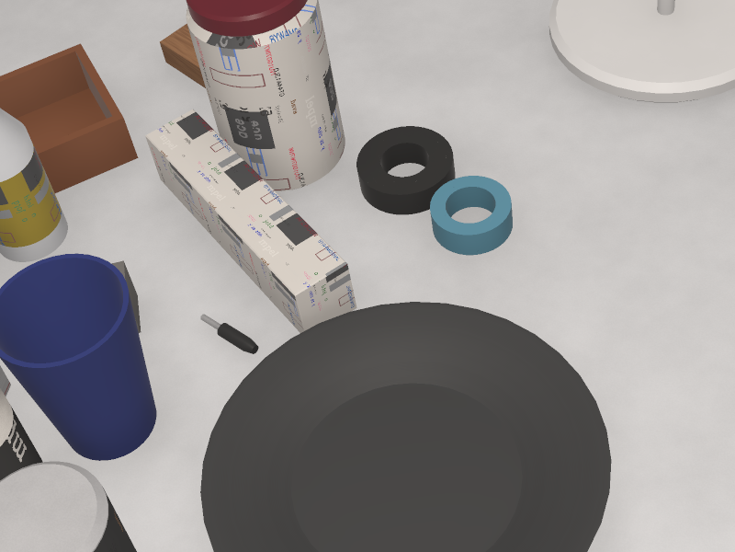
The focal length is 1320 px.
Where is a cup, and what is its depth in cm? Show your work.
Position in the image: (65, 325)
Opposite edges: (49, 258), (95, 459)
Size in pixels = √((95 - 49)² + (459 - 258)²) = 206 px
Real size ≈ 12.2 cm
Distance = focal length · real size / size in pixels = 1320 · 12.2 / 206 = 78.2 cm
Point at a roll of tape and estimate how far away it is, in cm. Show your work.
Position in the image: (474, 232)
Opposite edges: (431, 215), (512, 215)
Size in pixels = 512 - 431 = 81 px
Real size ≈ 5.1 cm
Distance = focal length · real size / size in pixels = 1320 · 5.1 / 81 = 83.1 cm
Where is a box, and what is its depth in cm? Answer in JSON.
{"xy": [252, 223], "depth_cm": 82.2}
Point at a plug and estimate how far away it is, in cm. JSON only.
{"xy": [232, 335], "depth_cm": 81.1}
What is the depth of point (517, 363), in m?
0.76
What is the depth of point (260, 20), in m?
0.79
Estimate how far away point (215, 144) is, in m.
0.87
